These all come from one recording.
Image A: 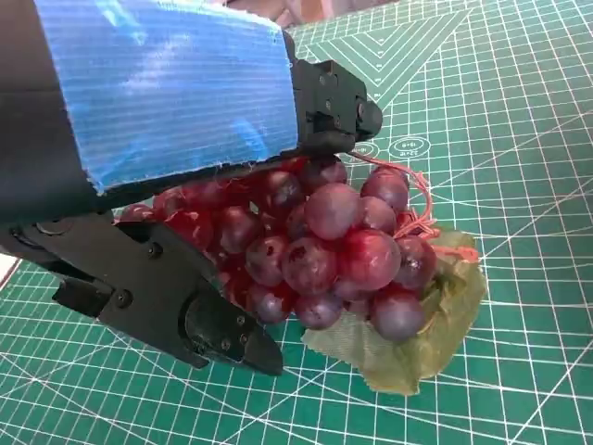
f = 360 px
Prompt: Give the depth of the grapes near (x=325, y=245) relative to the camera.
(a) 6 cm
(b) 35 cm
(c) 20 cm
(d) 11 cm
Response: d

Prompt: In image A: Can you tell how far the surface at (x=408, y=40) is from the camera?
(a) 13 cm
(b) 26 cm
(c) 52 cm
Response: b

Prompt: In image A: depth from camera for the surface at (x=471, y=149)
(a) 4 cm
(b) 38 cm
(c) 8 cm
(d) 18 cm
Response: d

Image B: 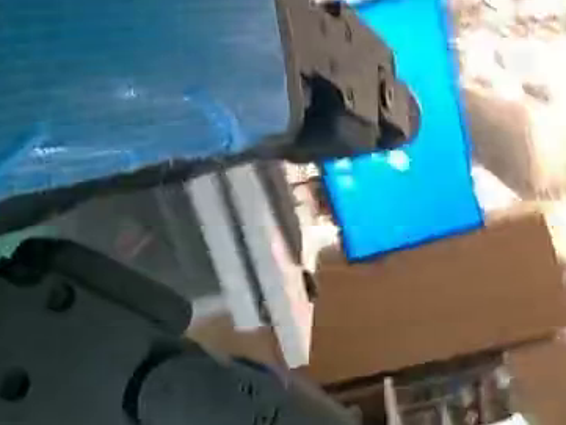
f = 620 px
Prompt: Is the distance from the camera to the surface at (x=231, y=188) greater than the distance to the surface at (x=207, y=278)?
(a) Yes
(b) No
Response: b

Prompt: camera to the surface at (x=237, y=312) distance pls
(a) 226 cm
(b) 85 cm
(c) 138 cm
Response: c

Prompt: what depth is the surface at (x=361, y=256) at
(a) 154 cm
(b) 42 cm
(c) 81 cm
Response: a

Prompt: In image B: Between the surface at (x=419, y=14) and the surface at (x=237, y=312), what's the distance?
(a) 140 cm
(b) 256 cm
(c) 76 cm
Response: c

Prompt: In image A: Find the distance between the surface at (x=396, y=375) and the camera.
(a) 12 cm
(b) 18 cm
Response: a

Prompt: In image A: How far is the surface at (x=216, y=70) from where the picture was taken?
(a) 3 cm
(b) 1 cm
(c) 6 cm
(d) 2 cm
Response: c

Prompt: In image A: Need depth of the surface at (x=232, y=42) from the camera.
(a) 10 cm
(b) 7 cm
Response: b

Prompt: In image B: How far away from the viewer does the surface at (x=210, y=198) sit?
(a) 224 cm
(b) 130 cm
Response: b

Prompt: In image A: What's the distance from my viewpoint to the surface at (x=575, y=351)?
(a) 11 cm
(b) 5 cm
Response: a

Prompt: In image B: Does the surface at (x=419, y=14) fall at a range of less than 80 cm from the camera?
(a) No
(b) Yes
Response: a

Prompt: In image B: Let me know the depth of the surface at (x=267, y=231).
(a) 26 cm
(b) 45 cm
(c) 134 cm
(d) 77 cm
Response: c

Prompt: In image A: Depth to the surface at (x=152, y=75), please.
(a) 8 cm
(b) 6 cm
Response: b

